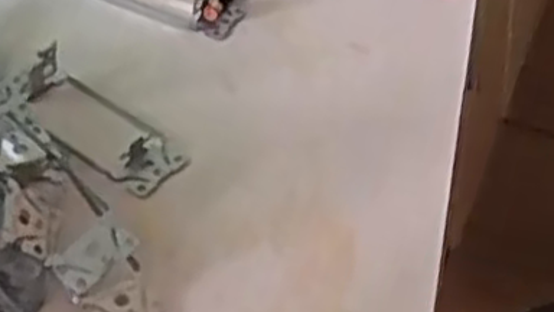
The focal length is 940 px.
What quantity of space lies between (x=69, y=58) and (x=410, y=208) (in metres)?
0.192

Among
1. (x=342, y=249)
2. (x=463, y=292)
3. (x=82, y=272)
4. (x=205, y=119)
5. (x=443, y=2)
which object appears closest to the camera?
(x=82, y=272)

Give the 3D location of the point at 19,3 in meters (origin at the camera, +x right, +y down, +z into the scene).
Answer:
(-0.143, -0.084, 0.517)

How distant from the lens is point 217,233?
16.55 inches

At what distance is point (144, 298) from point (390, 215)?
124 mm

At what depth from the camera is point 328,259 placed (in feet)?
1.376

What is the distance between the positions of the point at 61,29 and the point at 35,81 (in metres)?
0.053

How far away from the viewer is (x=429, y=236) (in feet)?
1.431

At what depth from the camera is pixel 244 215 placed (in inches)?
16.94

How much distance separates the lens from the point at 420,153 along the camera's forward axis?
0.474 m

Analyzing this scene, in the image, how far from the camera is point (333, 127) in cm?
47.6

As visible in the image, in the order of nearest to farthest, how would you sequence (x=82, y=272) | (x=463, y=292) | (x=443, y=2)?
1. (x=82, y=272)
2. (x=443, y=2)
3. (x=463, y=292)

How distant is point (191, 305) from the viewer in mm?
392

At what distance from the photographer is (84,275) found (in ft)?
1.224

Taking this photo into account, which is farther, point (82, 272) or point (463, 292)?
point (463, 292)

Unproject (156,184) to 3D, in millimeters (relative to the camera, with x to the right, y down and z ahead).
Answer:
(-55, 13, 434)

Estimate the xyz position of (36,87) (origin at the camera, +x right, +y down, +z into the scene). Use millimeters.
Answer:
(-119, -34, 464)

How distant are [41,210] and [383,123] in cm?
18.3

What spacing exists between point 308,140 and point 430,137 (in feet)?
0.212

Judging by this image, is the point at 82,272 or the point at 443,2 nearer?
the point at 82,272

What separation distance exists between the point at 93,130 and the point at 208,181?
0.062 meters

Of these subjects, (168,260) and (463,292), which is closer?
(168,260)

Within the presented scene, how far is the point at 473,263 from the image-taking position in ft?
3.380
